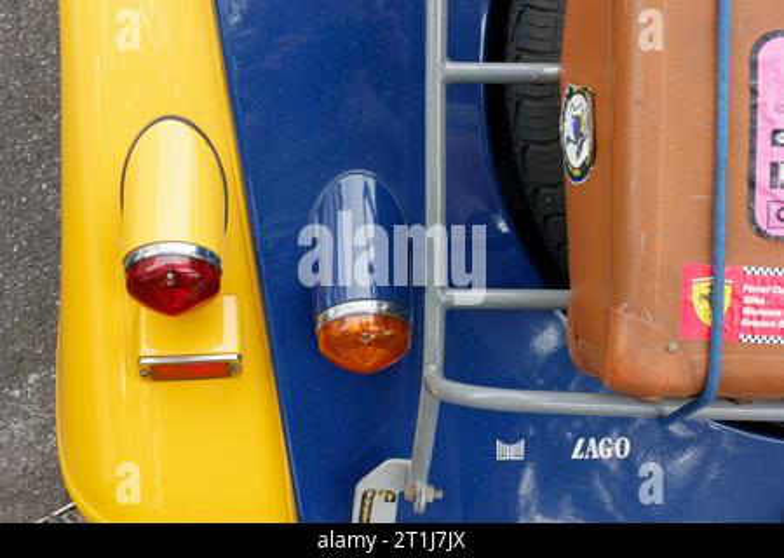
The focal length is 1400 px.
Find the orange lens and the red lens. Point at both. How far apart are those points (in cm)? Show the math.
Orange lens: pixel (364, 342), depth ≈ 111.5 cm
Red lens: pixel (173, 283), depth ≈ 110.6 cm
Offset across the image ≈ 15.8 cm
Depth offset = 111.5 - 110.6 = 0.9 cm
Total distance = √(offset across the image² + depth offset²) = √(15.8² + 0.9²) = 15.8 cm
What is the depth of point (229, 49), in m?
1.201
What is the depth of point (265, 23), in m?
1.205
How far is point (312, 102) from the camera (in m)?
1.202
